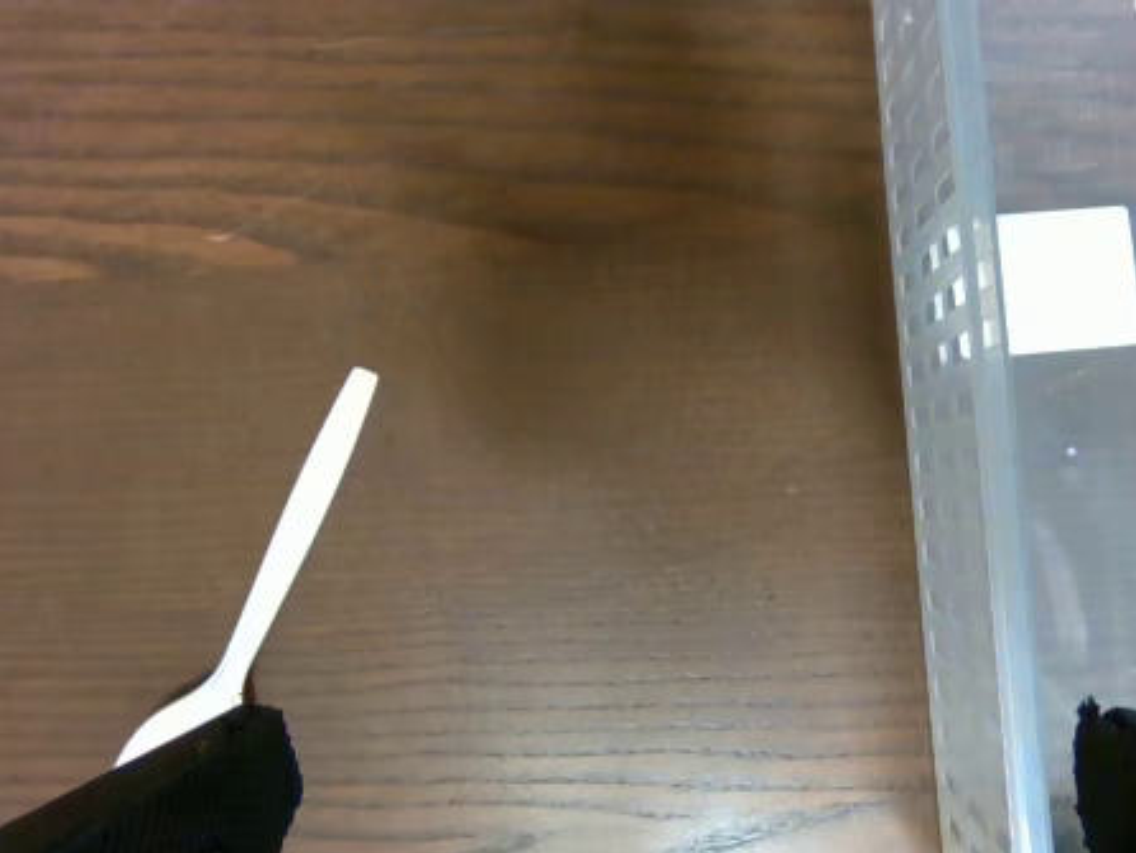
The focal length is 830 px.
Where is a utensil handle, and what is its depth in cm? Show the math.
Pixel: (340, 434)
Edge pixels: (226, 689), (367, 370)
Size in the image = sqrt((367 - 226)^2 + (689 - 370)^2) = 349 px
Actual size: about 10.6 cm
Distance = focal length * actual size / size in the image = 830 * 10.6 / 349 = 25.2 cm
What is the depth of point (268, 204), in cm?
25.8
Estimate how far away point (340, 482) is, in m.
0.26
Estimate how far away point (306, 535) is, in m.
0.25
